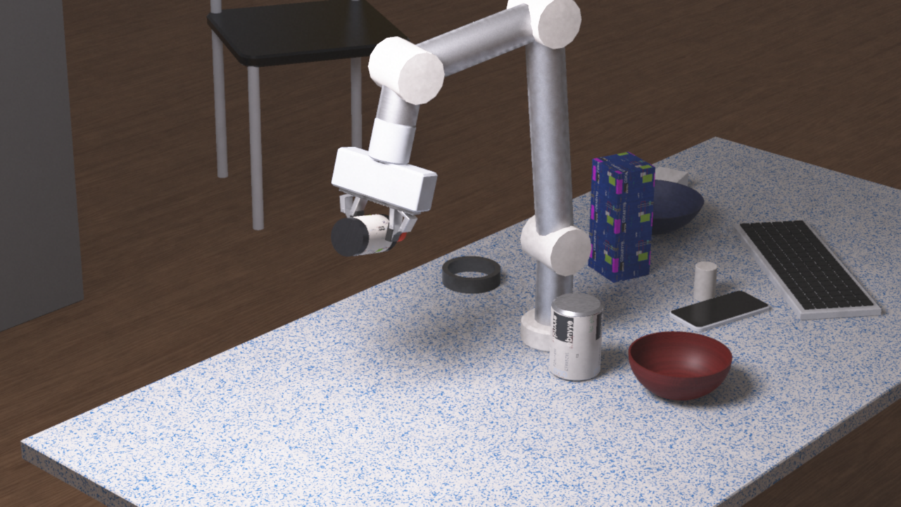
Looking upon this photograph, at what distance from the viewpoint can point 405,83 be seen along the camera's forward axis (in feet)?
8.329

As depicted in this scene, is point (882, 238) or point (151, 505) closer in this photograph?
point (151, 505)

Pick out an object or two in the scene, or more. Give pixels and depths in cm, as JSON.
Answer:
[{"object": "bottle", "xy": [362, 235], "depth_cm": 256.1}, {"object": "box", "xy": [621, 216], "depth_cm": 301.8}]

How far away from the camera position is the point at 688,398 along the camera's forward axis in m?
2.676

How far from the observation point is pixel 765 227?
323.4 centimetres

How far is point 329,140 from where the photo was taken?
17.827 feet

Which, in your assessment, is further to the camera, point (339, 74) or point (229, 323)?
point (339, 74)

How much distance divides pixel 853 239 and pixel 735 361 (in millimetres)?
532

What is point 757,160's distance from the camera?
11.716 ft

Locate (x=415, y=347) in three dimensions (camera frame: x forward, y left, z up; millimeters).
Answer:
(2842, 52, -140)

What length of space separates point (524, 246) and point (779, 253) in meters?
0.534

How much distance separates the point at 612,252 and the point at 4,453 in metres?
1.418

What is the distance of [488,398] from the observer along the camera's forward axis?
8.852 ft

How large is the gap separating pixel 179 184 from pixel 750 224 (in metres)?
2.242

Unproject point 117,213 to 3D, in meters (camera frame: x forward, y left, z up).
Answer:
(4.922, 0.857, 0.102)

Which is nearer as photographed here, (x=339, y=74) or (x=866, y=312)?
(x=866, y=312)

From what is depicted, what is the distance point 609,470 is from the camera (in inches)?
99.13

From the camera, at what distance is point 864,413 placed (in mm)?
2694
